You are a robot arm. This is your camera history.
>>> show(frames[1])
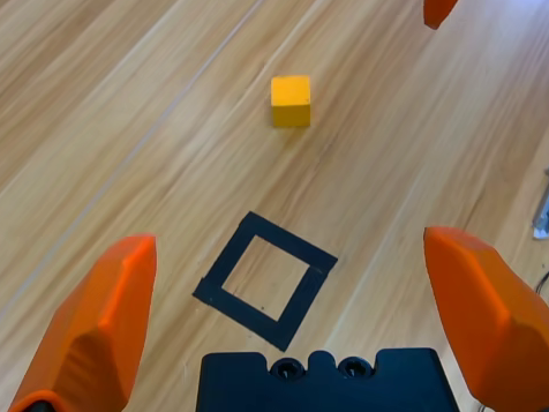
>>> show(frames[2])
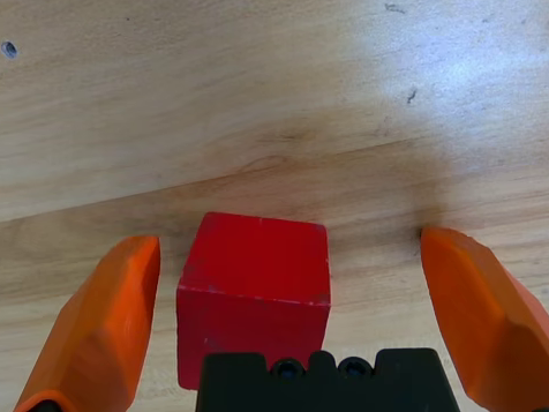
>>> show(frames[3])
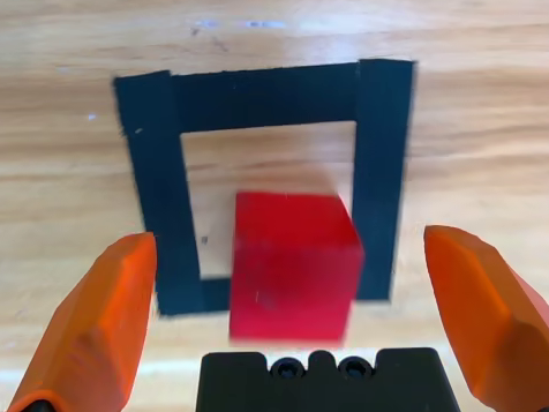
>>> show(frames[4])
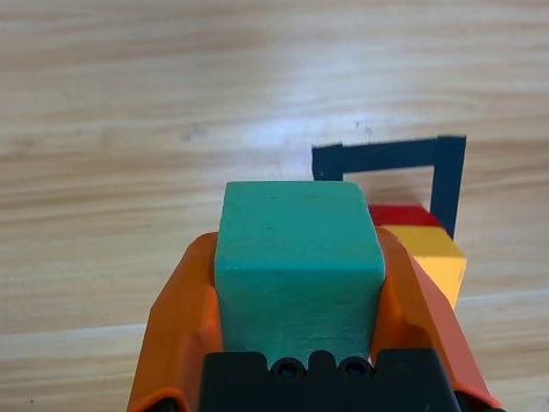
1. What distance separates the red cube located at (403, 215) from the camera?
about 11.9 inches
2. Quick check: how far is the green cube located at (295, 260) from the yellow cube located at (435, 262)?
about 6.3 inches
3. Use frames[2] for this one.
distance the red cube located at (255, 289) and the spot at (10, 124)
about 3.7 inches
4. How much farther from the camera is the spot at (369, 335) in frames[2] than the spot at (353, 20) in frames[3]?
0.9 inches
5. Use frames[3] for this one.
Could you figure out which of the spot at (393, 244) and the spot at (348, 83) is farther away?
the spot at (393, 244)
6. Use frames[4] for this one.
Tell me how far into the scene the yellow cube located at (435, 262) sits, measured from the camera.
about 9.7 inches
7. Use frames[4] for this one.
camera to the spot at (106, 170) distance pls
about 11.6 inches
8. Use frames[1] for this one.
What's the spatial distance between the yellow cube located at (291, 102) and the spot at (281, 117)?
about 0.9 inches
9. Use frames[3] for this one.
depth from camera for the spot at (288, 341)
about 6.1 inches
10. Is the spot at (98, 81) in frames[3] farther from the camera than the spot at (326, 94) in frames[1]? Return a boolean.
false
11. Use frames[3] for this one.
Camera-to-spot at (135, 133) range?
about 6.3 inches
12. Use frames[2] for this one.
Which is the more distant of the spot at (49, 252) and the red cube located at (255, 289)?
the spot at (49, 252)
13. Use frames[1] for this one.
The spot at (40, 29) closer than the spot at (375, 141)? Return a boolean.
false
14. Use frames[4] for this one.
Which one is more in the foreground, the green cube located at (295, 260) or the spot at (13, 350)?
the green cube located at (295, 260)
